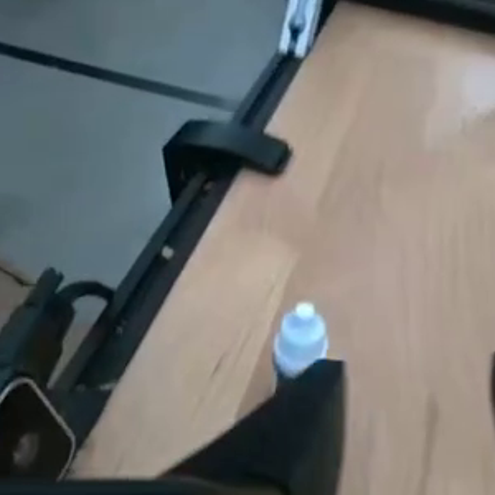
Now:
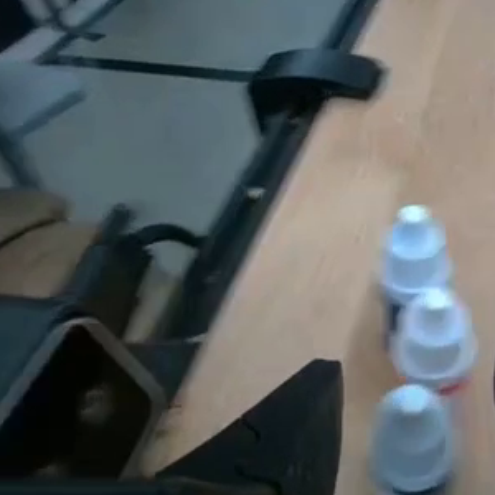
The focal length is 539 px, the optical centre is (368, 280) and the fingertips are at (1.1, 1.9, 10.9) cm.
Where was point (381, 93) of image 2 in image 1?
[286, 172]
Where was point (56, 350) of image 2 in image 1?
[1, 403]
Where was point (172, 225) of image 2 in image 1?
[93, 281]
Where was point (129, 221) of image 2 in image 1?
[60, 283]
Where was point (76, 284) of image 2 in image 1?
[7, 343]
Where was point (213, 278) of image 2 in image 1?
[120, 329]
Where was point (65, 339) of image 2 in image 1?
[8, 394]
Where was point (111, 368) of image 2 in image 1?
[41, 418]
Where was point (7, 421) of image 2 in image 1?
out of view
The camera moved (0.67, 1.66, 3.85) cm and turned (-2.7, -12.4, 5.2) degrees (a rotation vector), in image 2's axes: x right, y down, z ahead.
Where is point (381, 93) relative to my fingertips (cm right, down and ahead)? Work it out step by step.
In image 1: (286, 172)
Lens distortion: small
Corrected for the turn = (286, 172) rotated by (2.7, 12.4, -5.2) degrees = (392, 149)
Disparity in y = 149 - 93 = 56 px
Pixels from centre = 149 - 280 = -131 px
Depth = (focal length * move down - pixels from centre * move ahead) / disparity = (539 * 1.66 - (-131) * 3.85) / 56 = (894.74 - (-504.35)) / 56 = 1399.09 / 56 = 25.0 cm
Right of the camera = (x - centre x) * depth / focal length = (381 - 368) * 25.0 / 539 = 0.6 cm
Down from the camera = (y - centre y) * depth / focal length = (93 - 280) * 25.0 / 539 = -8.7 cm
From the fingertips = (right, down, depth) - fingertips = (0.6, -8.7, 25.0) - (1.1, 1.9, 10.9) = (-0.5, -10.6, 14.1) cm
If I closed now, would that point be between the fingertips? no
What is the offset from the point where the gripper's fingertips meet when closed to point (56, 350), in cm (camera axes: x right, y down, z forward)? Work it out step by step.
In image 1: (1, 403)
Lens distortion: small
Corrected for the turn = (1, 403) rotated by (2.7, 12.4, -5.2) degrees = (164, 389)
Disparity in x = 164 - 56 = 108 px
Pixels from centre = 164 - 368 = -204 px
Depth = (focal length * move right - pixels from centre * move ahead) / disparity = (539 * 0.67 - (-204) * 3.85) / 108 = (361.13 - (-785.4)) / 108 = 1146.53 / 108 = 10.6 cm
Right of the camera = (x - centre x) * depth / focal length = (56 - 368) * 10.6 / 539 = -6.1 cm
Down from the camera = (y - centre y) * depth / focal length = (350 - 280) * 10.6 / 539 = 1.4 cm
From the fingertips = (right, down, depth) - fingertips = (-6.1, 1.4, 10.6) - (1.1, 1.9, 10.9) = (-7.2, -0.5, -0.3) cm
If I closed now, would that point be between the fingertips? no
